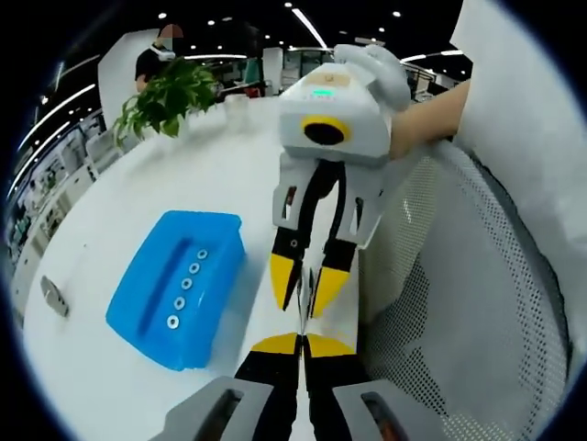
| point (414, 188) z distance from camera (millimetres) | 223 |
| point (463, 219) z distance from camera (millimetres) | 144 |
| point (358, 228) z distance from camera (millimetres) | 135 |
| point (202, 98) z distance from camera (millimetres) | 432 |
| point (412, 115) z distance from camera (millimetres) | 150 |
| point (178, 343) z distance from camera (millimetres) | 148 |
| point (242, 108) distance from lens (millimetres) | 489 |
